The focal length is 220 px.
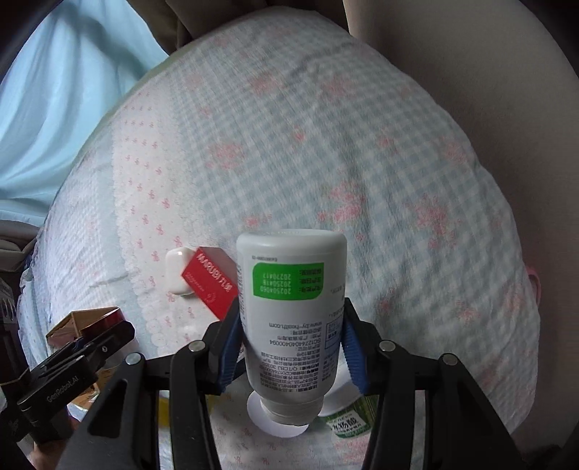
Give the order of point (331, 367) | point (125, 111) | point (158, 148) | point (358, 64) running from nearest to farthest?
point (331, 367), point (358, 64), point (158, 148), point (125, 111)

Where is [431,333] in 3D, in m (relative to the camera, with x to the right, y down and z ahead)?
(0.148, 0.090, 0.186)

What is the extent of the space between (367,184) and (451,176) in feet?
0.347

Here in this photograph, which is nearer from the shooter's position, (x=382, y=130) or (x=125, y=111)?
(x=382, y=130)

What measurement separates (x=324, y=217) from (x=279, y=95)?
18.4 cm

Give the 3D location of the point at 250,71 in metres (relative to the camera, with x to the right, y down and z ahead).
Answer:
(-0.063, -0.279, 0.266)

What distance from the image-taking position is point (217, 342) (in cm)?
7.9

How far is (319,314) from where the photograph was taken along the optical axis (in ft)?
0.269

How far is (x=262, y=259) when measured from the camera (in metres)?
0.079

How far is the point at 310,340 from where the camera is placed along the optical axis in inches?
3.24

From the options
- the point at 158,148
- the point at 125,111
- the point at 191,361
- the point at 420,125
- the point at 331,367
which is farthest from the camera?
the point at 125,111

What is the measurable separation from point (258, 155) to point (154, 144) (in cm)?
21.4

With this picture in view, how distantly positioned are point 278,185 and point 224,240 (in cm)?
8.9

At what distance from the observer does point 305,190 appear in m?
0.232

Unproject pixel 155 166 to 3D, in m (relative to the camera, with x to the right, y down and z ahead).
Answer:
(-0.217, -0.131, 0.293)

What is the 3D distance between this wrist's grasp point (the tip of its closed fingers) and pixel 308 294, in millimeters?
54

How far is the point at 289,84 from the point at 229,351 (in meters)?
0.319

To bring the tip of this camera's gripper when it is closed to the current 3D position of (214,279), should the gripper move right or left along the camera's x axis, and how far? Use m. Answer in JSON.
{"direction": "left", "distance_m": 0.077}

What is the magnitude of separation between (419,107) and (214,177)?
0.288 meters

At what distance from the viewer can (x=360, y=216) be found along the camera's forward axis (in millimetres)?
215

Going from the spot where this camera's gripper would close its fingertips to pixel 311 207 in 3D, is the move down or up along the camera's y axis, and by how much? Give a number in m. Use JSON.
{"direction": "up", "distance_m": 0.079}

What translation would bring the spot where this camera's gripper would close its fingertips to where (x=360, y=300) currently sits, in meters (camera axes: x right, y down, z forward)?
(0.069, 0.017, 0.080)

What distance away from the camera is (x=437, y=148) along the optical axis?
199mm

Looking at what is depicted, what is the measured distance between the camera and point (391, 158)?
0.691 feet

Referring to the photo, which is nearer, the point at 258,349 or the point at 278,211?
the point at 258,349

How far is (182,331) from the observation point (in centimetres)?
26.4

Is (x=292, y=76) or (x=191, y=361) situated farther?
(x=292, y=76)
